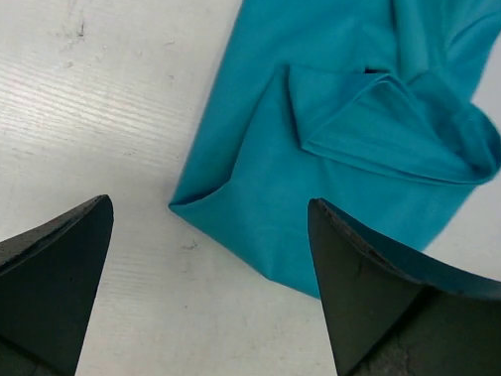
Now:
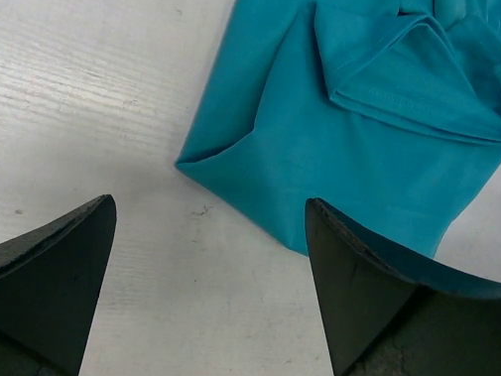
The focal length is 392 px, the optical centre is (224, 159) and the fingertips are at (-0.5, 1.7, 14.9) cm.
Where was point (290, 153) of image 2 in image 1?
[268, 195]
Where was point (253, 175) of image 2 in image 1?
[234, 216]
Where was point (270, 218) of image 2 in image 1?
[251, 252]
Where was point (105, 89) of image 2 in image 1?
[109, 144]
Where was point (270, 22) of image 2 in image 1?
[250, 82]
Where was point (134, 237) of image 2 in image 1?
[132, 268]
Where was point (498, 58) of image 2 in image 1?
[454, 109]
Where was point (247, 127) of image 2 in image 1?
[229, 173]
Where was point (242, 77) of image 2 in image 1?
[226, 130]
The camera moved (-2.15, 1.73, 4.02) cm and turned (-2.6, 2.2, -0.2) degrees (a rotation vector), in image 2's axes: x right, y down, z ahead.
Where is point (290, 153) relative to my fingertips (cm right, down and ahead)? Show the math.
Match in image 1: (268, 195)
Lens distortion: small
Without the rotation = (268, 195) rotated by (2.6, -2.2, 0.2) degrees = (253, 177)
Shift in x = 253 - 290 = -37 px
Pixels from centre = 253 - 224 = 29 px
Depth = (focal length * move right - pixels from centre * move ahead) / shift = (392 * (-2.15) - 29 * 4.02) / (-37) = (-842.8 - 116.58) / (-37) = -959.38 / (-37) = 25.9 cm
Right of the camera = (x - centre x) * depth / focal length = (290 - 224) * 25.9 / 392 = 4.4 cm
Down from the camera = (y - centre y) * depth / focal length = (153 - 159) * 25.9 / 392 = -0.4 cm
From the fingertips = (right, down, depth) - fingertips = (4.4, -0.4, 25.9) - (-0.5, 1.7, 14.9) = (4.9, -2.1, 11.0) cm
Between the fingers? no
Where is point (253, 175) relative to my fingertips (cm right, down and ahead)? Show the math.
Match in image 1: (234, 216)
Lens distortion: small
Without the rotation = (234, 216) rotated by (2.6, -2.2, 0.2) degrees = (219, 198)
Shift in x = 219 - 253 = -34 px
Pixels from centre = 219 - 224 = -5 px
Depth = (focal length * move right - pixels from centre * move ahead) / shift = (392 * (-2.15) - (-5) * 4.02) / (-34) = (-842.8 - (-20.1)) / (-34) = -822.7 / (-34) = 24.2 cm
Right of the camera = (x - centre x) * depth / focal length = (253 - 224) * 24.2 / 392 = 1.8 cm
Down from the camera = (y - centre y) * depth / focal length = (175 - 159) * 24.2 / 392 = 1.0 cm
From the fingertips = (right, down, depth) - fingertips = (1.8, 1.0, 24.2) - (-0.5, 1.7, 14.9) = (2.3, -0.7, 9.3) cm
Between the fingers? no
